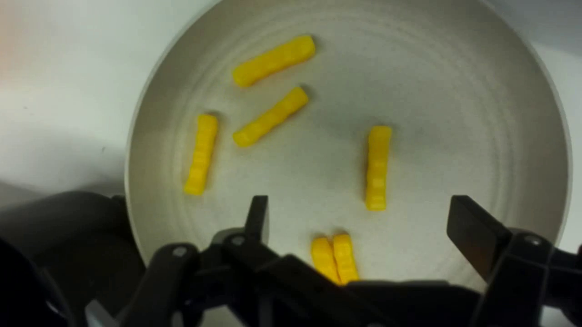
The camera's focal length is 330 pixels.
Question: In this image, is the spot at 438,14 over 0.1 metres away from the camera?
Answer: yep

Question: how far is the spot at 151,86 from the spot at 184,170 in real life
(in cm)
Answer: about 5.9 centimetres

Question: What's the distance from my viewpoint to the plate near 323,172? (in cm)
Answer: about 21.8 centimetres

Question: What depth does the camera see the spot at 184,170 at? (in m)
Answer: about 0.220 metres

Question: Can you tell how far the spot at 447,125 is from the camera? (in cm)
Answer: about 20.8 centimetres

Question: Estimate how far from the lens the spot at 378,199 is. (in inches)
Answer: about 8.1 inches

